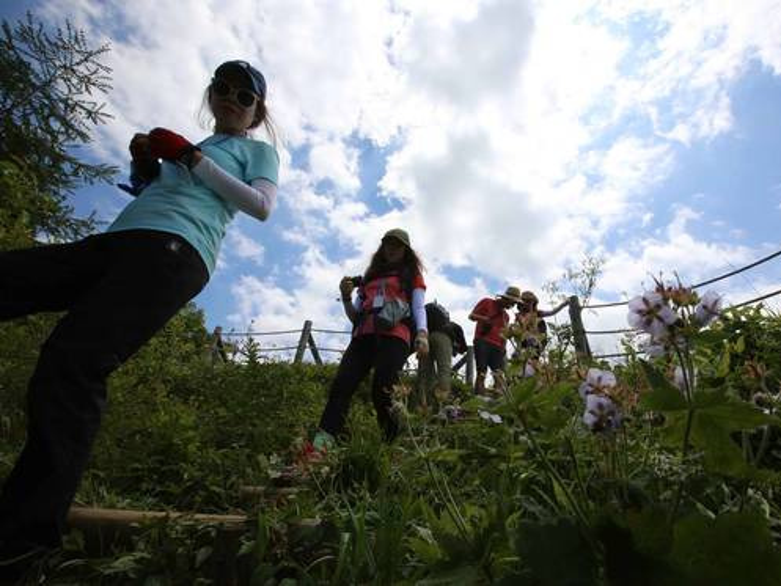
**Question:** From this photo, how wide is the hiker with backpack near <377, 335> in feet? Format: JSON
**Answer:** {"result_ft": 1.8}

**Question:** hey which is further back, the wooden plank near <145, 516> or the hiker with backpack near <377, 335>
Format: JSON
**Answer:** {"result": "hiker with backpack"}

**Question:** What would the hiker with backpack near <377, 335> measure tip to tip in feet? Format: JSON
**Answer:** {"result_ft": 4.6}

